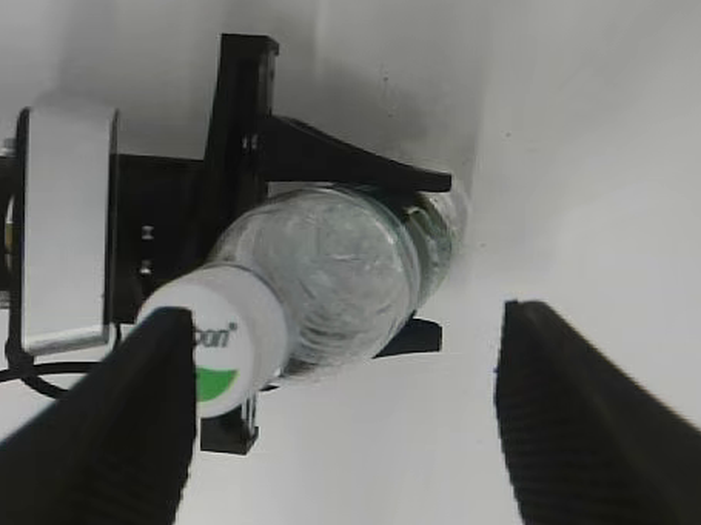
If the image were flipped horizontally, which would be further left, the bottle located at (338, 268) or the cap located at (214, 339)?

The bottle

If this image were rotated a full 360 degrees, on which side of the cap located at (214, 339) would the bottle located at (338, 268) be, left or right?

Right

